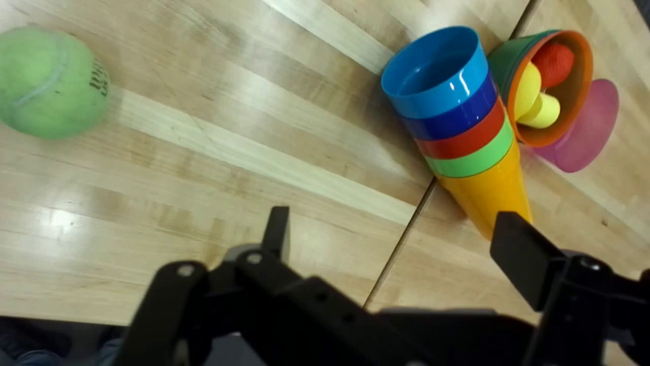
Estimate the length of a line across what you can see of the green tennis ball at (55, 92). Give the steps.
Actual size: about 6.1 cm
Opposite edges: (55, 30), (55, 138)
Size in pixels = 138 - 30 = 108 px
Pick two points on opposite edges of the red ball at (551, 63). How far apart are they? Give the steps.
Actual size: about 4.0 cm
Opposite edges: (538, 68), (574, 55)
Size in pixels = sqrt((574 - 538)^2 + (68 - 55)^2) = 38 px
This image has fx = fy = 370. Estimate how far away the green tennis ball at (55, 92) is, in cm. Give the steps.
Depth = focal length * actual size / size in pixels = 370 * 6.1 / 108 = 20.9 cm
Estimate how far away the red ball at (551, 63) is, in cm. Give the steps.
Depth = focal length * actual size / size in pixels = 370 * 4.0 / 38 = 38.9 cm
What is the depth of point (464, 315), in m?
0.094
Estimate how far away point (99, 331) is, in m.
1.233
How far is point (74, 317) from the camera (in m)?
0.317
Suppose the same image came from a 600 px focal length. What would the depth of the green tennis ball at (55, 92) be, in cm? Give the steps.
Depth = focal length * actual size / size in pixels = 600 * 6.1 / 108 = 33.9 cm
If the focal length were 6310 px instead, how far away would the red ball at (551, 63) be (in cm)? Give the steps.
Depth = focal length * actual size / size in pixels = 6310 * 4.0 / 38 = 664.2 cm
